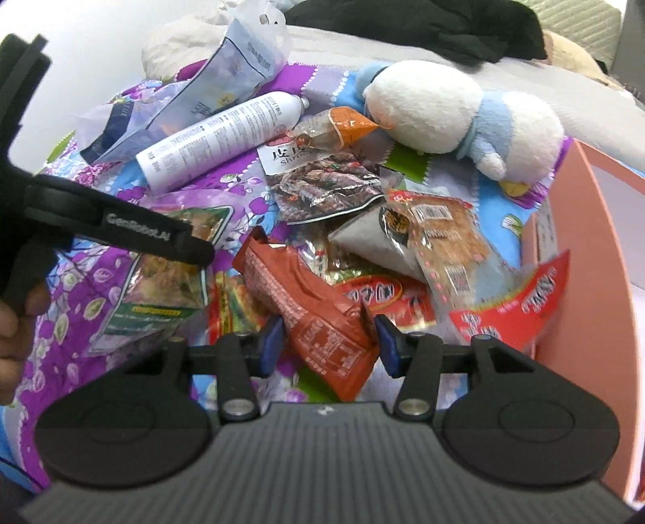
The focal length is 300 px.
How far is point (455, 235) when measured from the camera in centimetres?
20.8

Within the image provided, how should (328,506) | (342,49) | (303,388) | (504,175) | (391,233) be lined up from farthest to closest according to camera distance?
(342,49)
(504,175)
(391,233)
(303,388)
(328,506)

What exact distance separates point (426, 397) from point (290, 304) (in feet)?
0.311

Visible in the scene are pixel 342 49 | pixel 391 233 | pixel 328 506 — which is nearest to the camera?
pixel 328 506

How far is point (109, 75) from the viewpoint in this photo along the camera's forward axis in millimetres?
763

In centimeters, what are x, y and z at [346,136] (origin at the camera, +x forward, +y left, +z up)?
(27.6, -1.9, 11.0)

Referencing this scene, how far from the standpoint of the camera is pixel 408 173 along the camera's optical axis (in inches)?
11.75

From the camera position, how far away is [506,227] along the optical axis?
0.247 meters

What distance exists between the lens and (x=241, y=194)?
28.4cm

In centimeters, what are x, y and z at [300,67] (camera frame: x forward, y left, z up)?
(37.4, 3.9, 26.2)

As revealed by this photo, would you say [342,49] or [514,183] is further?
[342,49]

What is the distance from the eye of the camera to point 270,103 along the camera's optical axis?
0.321 meters

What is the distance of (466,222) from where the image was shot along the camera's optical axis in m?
0.223

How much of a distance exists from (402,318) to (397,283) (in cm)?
2.8

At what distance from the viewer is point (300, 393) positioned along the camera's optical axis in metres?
0.167

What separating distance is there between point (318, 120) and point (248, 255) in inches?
6.86

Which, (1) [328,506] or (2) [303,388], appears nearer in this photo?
(1) [328,506]

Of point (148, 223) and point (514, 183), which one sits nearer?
point (148, 223)

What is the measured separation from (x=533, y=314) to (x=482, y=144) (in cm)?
18.0

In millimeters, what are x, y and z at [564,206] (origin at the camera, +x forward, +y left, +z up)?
(165, -171, 32)

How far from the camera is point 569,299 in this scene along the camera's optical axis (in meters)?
0.130

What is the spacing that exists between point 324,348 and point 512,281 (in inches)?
6.18

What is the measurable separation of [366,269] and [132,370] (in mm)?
186
